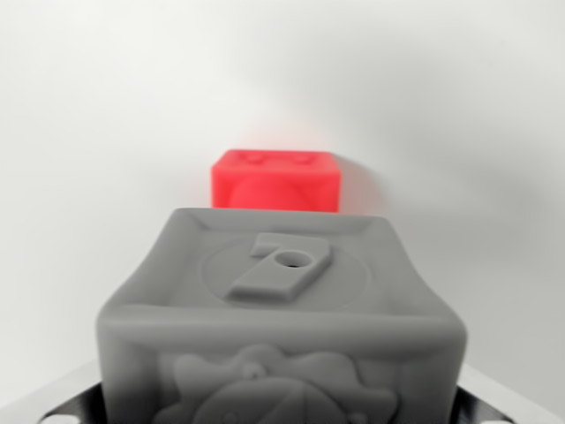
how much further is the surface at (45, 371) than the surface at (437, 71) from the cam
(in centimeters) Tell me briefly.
The gap is 4.7cm.

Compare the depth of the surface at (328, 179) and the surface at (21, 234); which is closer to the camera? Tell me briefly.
The nearer one is the surface at (328, 179).

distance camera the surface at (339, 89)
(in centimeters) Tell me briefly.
Close to 22.5cm.

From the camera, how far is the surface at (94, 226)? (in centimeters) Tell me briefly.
The depth is 24.4cm.

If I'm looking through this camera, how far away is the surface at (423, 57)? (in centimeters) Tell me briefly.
About 22.1cm from the camera.

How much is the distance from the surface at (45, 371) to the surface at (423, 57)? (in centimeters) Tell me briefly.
27.6cm or so.

